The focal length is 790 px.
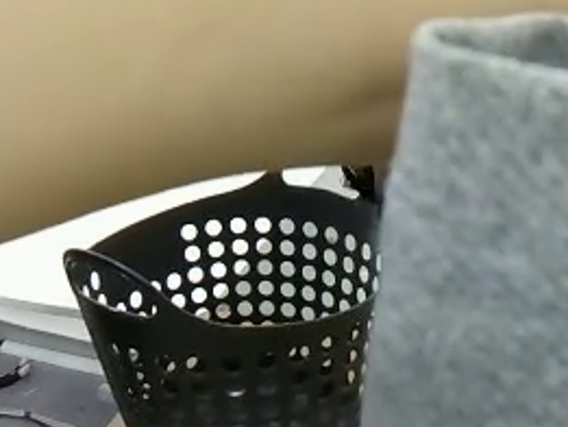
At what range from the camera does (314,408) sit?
21.47 inches

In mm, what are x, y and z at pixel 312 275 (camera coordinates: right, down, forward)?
(25, 56, 703)

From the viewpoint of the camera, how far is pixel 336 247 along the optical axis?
0.679m

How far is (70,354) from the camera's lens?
2.381 m

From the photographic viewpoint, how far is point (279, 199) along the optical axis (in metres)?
0.711

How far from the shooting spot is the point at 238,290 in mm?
719

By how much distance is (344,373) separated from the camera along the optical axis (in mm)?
550

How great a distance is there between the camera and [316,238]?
697 millimetres

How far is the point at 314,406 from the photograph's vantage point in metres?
0.545

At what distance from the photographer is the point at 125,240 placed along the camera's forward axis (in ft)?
2.174
